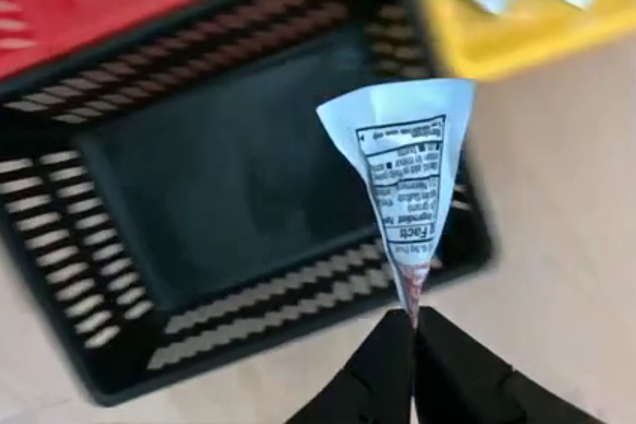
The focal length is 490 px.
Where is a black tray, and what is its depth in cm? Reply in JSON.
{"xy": [223, 196], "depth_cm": 20.7}
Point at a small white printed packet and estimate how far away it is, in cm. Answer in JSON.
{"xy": [402, 160], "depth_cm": 9.8}
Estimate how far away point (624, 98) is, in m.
0.20
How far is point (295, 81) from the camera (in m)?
0.20
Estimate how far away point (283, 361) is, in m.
0.23
